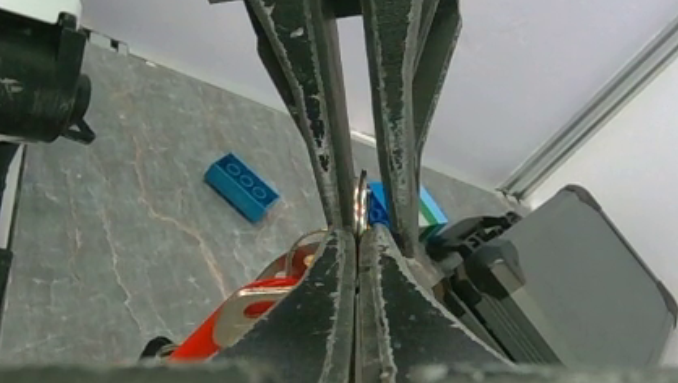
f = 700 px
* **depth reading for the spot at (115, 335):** 48 centimeters.
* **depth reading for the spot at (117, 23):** 75 centimeters.
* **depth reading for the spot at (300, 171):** 74 centimeters.
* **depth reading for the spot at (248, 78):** 84 centimeters.
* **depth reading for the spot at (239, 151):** 70 centimeters.
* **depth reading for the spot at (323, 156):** 16 centimeters.
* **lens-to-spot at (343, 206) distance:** 16 centimeters.
